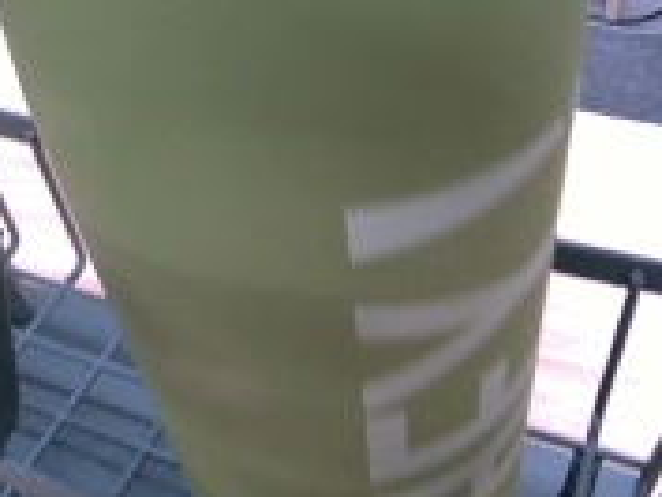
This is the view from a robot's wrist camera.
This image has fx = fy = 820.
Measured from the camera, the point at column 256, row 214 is 7.9 cm away.
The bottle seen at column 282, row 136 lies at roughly 7.3 cm from the camera.
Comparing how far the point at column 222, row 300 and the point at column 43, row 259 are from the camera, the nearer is the point at column 222, row 300.
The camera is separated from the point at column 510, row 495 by 15.7 cm.
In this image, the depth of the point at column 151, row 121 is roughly 7.5 cm.
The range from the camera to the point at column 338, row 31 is 6.7 cm.
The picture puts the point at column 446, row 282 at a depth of 9.0 cm.
